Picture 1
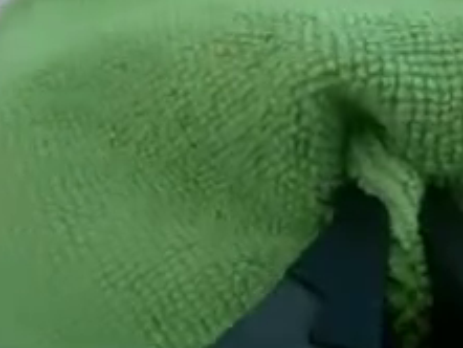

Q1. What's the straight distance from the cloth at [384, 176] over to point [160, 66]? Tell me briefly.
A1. Best guess: 4.3 centimetres.

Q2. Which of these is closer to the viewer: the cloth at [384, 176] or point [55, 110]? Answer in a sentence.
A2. The cloth at [384, 176] is nearer the lens.

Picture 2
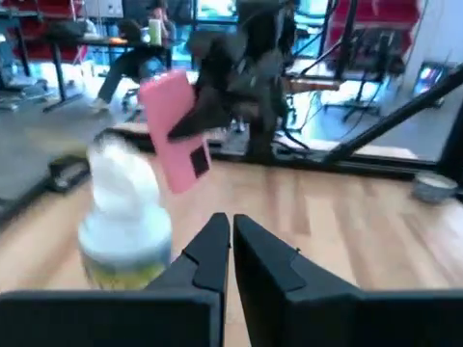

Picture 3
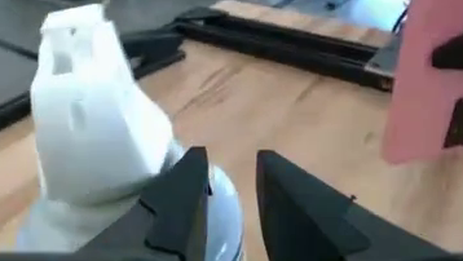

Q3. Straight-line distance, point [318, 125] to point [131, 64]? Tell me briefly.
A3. Just about 23.9 centimetres.

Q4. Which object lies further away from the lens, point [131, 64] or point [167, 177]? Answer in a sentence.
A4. I'd go with point [131, 64].

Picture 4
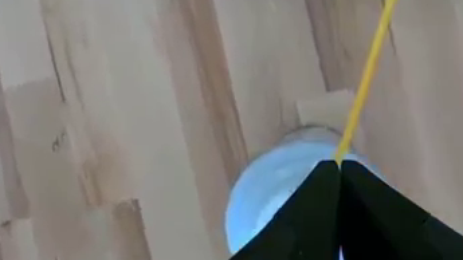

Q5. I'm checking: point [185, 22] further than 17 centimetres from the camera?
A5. Yes

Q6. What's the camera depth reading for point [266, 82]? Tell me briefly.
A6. Estimated at 33.1 centimetres.

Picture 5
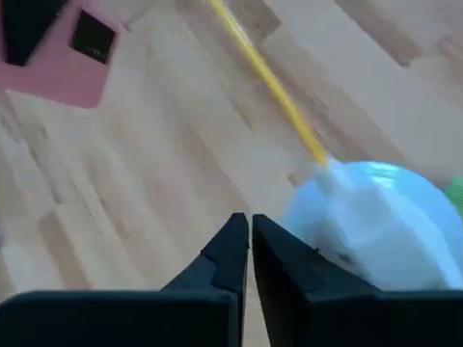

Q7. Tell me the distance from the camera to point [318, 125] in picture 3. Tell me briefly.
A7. 43.7 centimetres, roughly.

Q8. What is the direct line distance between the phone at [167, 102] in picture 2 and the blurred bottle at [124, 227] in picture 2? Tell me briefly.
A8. Estimated: 20.5 centimetres.

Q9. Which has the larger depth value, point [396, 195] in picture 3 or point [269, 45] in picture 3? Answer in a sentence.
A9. That's point [269, 45] in picture 3.

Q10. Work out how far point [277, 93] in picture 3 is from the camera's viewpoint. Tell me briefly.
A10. About 49.1 centimetres from the camera.

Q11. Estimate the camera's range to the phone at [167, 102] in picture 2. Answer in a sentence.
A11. I'd estimate 36.2 centimetres.

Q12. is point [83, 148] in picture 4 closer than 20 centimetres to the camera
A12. No

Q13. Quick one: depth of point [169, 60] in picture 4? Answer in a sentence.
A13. It's 34.6 centimetres away.

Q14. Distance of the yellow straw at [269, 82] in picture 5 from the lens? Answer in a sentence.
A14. I'd estimate 30.1 centimetres.

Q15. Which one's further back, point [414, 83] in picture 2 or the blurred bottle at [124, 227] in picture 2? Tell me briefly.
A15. point [414, 83] in picture 2

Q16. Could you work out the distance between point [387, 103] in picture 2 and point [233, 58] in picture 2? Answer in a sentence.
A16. That's roughly 394.4 centimetres.

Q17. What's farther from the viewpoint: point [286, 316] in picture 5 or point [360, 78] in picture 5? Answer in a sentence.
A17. The farther one is point [360, 78] in picture 5.

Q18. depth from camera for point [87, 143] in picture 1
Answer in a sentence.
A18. It's 11.9 centimetres away.

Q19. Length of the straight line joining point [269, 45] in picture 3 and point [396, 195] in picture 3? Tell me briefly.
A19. roughly 27.5 centimetres

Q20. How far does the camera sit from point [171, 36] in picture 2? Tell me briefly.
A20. 319.4 centimetres.

